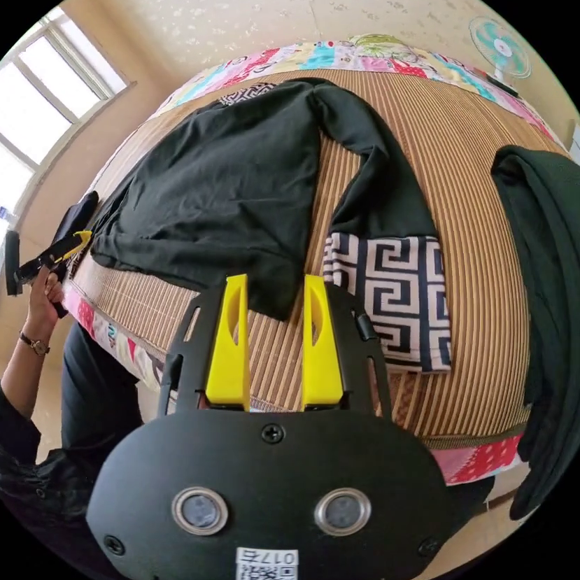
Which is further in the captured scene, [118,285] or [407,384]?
[118,285]

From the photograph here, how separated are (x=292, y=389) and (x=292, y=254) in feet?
0.39

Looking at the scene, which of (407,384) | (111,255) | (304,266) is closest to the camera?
(407,384)

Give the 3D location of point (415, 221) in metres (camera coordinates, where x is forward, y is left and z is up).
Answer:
(0.167, -0.126, 0.066)

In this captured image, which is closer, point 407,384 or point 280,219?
point 407,384

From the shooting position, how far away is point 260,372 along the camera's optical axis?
161 millimetres

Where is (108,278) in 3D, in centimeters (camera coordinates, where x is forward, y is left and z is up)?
(25.6, 32.4, 1.8)

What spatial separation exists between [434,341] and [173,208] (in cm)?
35.4

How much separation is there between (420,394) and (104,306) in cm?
43.8

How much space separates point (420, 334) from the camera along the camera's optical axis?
140 mm

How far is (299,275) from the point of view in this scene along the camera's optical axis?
0.579 feet

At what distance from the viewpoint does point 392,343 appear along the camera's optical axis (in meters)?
0.14

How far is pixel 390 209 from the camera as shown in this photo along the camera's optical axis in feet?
0.58

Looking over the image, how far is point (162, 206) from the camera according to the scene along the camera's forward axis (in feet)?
0.84

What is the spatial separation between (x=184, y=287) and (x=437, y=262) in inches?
10.52

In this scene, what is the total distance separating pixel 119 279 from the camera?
0.806ft

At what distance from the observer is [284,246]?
18.6 centimetres

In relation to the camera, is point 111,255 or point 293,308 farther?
point 111,255

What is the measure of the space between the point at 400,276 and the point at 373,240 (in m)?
0.04

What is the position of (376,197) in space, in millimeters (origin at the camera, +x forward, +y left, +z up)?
(182, -92, 95)

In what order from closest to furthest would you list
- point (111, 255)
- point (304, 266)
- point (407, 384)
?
point (407, 384) → point (304, 266) → point (111, 255)

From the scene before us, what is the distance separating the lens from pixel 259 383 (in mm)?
158

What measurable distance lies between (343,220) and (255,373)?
164mm
